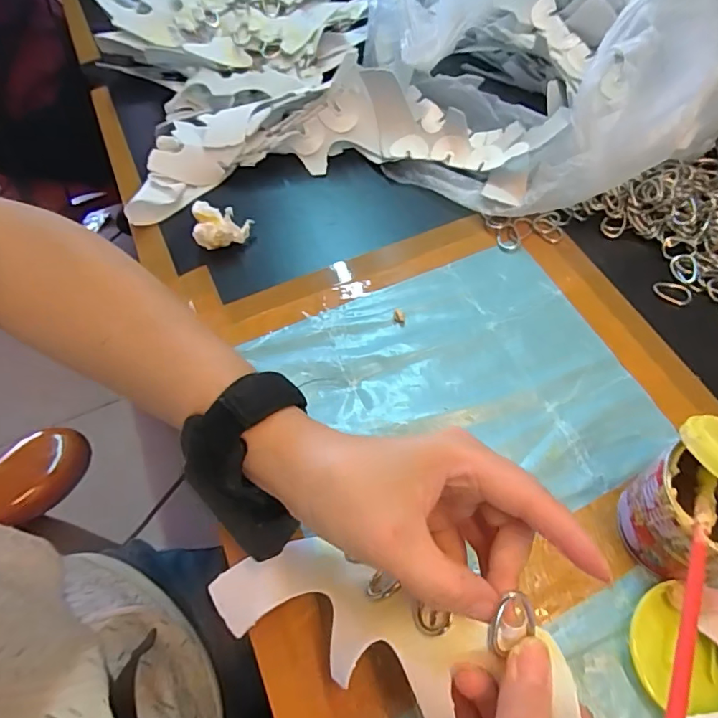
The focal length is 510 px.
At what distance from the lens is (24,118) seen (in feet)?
2.980

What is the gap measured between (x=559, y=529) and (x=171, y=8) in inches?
24.11

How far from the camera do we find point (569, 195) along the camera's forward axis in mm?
394

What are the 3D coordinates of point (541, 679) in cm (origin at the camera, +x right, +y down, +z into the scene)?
(7.2, 12.4, 19.4)

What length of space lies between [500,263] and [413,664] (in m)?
0.298

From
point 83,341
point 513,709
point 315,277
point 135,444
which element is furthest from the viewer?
point 135,444

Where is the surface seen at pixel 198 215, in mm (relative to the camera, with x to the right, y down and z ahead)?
(-127, -117, 429)

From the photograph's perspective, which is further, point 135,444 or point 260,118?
point 135,444

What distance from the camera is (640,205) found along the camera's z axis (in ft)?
1.347

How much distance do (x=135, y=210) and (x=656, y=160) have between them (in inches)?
17.16

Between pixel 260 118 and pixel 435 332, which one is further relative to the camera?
pixel 260 118

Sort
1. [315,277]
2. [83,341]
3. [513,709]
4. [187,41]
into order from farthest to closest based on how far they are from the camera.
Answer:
[187,41]
[315,277]
[83,341]
[513,709]

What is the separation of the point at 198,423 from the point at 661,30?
399 millimetres

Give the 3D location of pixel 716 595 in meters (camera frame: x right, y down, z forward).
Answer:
(0.194, 0.128, 0.258)

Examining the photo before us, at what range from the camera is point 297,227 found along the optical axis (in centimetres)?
45.6

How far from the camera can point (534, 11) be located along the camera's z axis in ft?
1.592

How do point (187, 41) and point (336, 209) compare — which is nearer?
point (336, 209)

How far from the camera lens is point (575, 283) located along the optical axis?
39.4cm

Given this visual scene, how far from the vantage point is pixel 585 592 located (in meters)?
0.278

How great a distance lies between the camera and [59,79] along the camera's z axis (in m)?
0.878

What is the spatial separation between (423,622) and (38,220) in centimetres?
27.7

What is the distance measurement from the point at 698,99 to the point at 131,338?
17.49 inches

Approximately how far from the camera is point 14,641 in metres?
0.288
